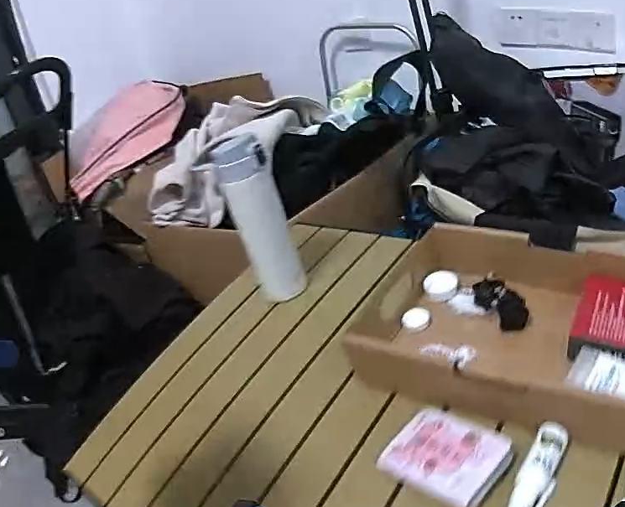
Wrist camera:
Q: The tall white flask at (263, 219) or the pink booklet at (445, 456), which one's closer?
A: The closer one is the pink booklet.
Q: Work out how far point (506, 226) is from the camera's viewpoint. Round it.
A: Estimated at 70 cm.
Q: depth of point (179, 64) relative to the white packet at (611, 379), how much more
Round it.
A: Roughly 129 cm.
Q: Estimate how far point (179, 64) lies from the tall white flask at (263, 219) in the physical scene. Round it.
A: Estimated: 127 cm.
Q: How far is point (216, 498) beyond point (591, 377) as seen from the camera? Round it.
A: Close to 8 cm.
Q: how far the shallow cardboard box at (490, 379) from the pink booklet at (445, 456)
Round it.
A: 8 cm or so.
